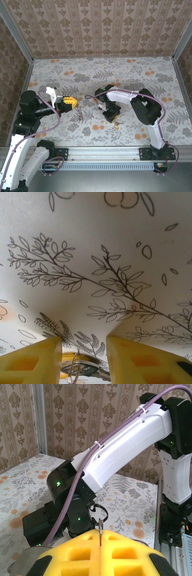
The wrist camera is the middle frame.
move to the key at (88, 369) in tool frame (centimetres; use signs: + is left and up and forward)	(-0.2, -2.9, 0.7)
